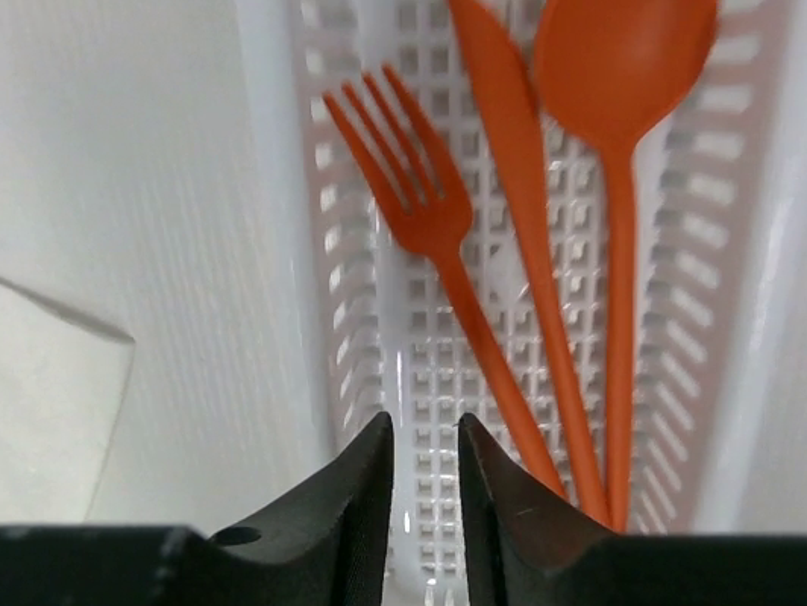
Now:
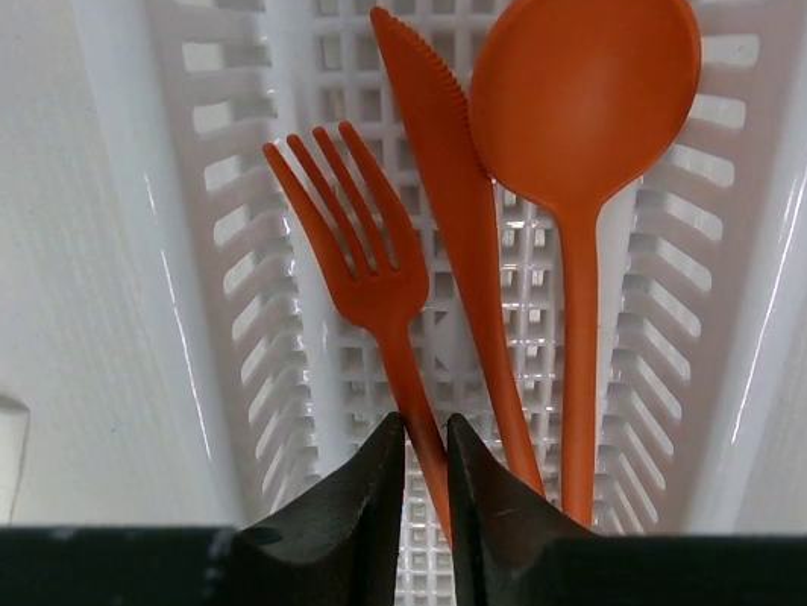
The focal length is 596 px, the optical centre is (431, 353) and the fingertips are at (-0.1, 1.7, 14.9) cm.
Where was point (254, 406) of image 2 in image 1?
[330, 331]
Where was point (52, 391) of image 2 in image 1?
[154, 323]
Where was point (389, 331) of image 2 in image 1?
[444, 263]
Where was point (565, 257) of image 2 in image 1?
[608, 191]
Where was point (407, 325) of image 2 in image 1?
[459, 258]
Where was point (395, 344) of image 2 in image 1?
[451, 275]
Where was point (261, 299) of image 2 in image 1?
[339, 232]
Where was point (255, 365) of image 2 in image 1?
[331, 292]
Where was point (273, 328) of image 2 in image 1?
[349, 260]
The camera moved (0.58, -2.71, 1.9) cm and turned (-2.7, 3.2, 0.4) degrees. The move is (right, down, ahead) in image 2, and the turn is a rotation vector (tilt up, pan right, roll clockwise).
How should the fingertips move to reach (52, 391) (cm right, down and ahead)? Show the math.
Match in image 1: (154, 323)
Lens distortion: small
Without the rotation = (154, 323) rotated by (2.7, -3.2, -0.4) degrees = (111, 296)
Shift in y = 296 - 391 = -95 px
Pixels from centre = 296 - 353 = -57 px
Depth = (focal length × move down - pixels from centre × move ahead) / shift = (596 × (-2.71) - (-57) × 1.9) / (-95) = (-1615.16 - (-108.3)) / (-95) = -1506.86 / (-95) = 15.9 cm
Right of the camera ≈ -10.3 cm
Down from the camera ≈ 1.0 cm
From the fingertips = (right, down, depth) - fingertips = (-10.3, 1.0, 15.9) - (-0.1, 1.7, 14.9) = (-10.2, -0.7, 1.0) cm
Between the fingers? no
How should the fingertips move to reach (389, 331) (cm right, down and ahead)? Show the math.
Match in image 1: (444, 263)
Lens distortion: small
Without the rotation = (444, 263) rotated by (2.7, -3.2, -0.4) degrees = (410, 234)
Shift in y = 234 - 331 = -97 px
Pixels from centre = 234 - 353 = -119 px
Depth = (focal length × move down - pixels from centre × move ahead) / shift = (596 × (-2.71) - (-119) × 1.9) / (-97) = (-1615.16 - (-226.1)) / (-97) = -1389.06 / (-97) = 14.3 cm
Right of the camera = (x - centre x) × depth / focal length = (389 - 431) × 14.3 / 596 = -1.0 cm
Down from the camera = (y - centre y) × depth / focal length = (331 - 353) × 14.3 / 596 = -0.5 cm
From the fingertips = (right, down, depth) - fingertips = (-1.0, -0.5, 14.3) - (-0.1, 1.7, 14.9) = (-0.9, -2.2, -0.6) cm
Between the fingers? no
